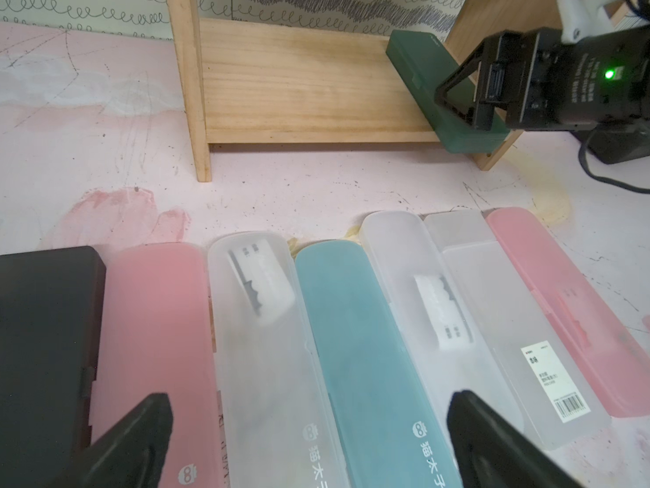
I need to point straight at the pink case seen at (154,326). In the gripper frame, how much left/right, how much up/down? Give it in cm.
Aligning the claw with the pink case seen at (154,326) in the gripper frame takes 11.7 cm to the left and 6.7 cm down.
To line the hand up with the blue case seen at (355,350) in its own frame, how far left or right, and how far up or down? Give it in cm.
It's 3.8 cm to the right and 9.8 cm down in the gripper's frame.
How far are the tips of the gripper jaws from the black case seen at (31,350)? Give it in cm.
approx 21.1 cm
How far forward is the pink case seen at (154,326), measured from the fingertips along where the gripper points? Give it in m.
Still 0.110 m.
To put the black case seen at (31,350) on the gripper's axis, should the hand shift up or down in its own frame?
It's down.
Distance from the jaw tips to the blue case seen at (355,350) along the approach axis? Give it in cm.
11.8 cm more.
